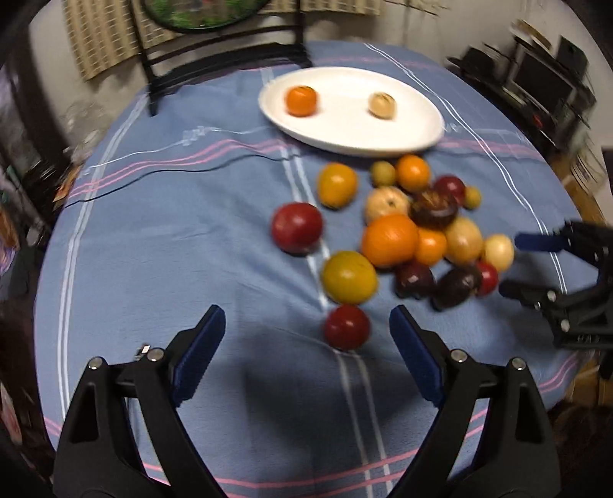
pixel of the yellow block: not in frame
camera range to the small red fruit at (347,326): 141 mm
